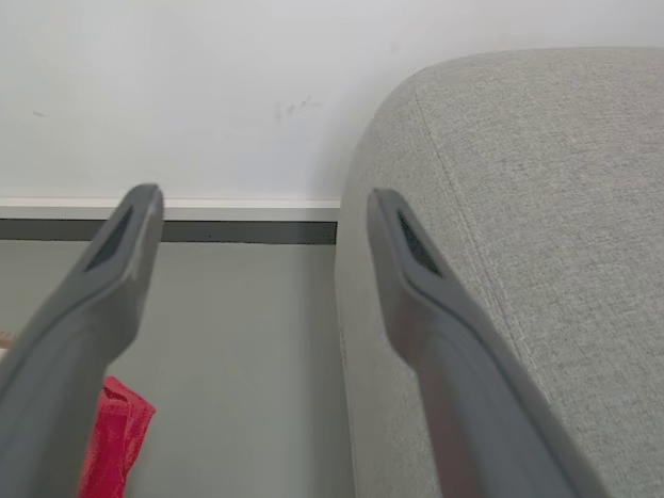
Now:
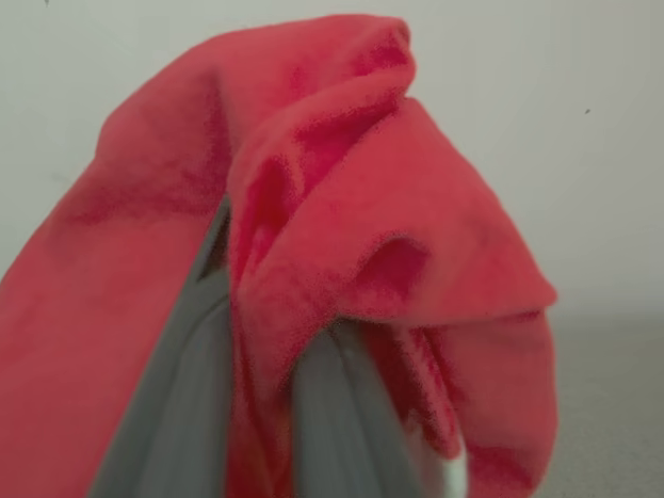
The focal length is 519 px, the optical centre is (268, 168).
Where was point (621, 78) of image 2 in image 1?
out of view
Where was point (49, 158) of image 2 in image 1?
out of view
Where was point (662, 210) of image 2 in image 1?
out of view
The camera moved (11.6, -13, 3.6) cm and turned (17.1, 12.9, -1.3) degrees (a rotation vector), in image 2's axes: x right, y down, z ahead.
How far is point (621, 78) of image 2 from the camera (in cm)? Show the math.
Match in image 1: out of view, so can't triangulate
Estimated depth ≈ 50.0 cm
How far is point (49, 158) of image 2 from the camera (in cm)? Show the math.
Match in image 1: out of view, so can't triangulate
Estimated depth ≈ 44.6 cm
